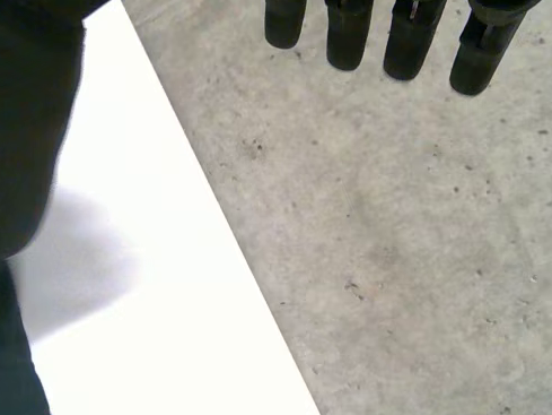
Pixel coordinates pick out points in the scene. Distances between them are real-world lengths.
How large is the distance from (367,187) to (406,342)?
0.193 meters

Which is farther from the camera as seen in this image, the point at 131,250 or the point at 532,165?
the point at 532,165

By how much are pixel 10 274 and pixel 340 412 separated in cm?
46.9

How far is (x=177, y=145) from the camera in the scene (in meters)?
0.513

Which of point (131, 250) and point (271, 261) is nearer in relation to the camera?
point (131, 250)

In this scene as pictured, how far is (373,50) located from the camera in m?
0.517

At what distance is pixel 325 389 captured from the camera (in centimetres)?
55.6

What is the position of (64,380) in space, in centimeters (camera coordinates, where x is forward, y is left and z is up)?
(20.0, 9.8, -8.0)

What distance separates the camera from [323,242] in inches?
21.40

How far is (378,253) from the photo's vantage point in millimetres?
533

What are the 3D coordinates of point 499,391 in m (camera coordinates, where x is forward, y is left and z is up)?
(0.520, -0.264, -0.218)

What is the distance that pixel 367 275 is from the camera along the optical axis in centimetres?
53.7

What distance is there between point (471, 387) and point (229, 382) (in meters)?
0.328

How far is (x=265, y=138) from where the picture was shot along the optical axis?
1.794 feet

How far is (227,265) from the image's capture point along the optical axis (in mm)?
483

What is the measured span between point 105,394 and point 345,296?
0.368m

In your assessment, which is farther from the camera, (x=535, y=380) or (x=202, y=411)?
(x=535, y=380)

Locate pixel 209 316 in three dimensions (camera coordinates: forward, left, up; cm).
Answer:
(37.8, 5.7, -9.3)

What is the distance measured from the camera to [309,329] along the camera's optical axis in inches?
21.82

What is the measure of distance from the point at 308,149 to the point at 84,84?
0.268 metres

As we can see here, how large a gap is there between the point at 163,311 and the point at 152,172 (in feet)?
0.481
